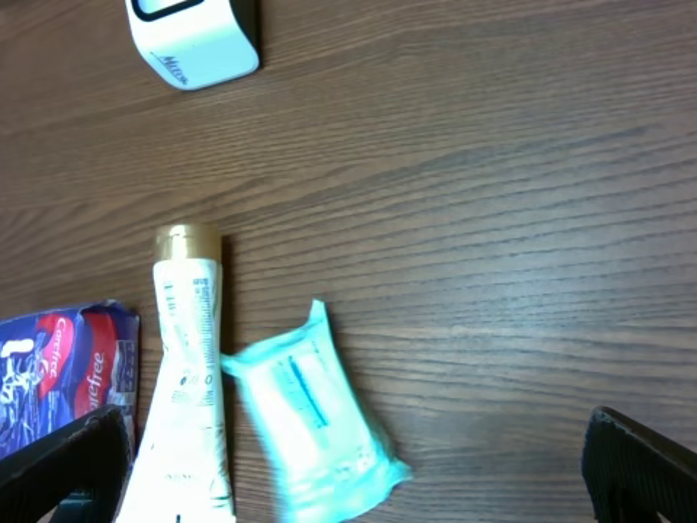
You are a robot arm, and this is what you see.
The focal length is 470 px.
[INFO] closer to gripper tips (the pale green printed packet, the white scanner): The pale green printed packet
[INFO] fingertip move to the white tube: 0.116 m left, 0.197 m down, 0.144 m forward
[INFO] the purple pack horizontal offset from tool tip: 0.210 m left
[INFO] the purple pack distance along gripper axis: 0.197 m
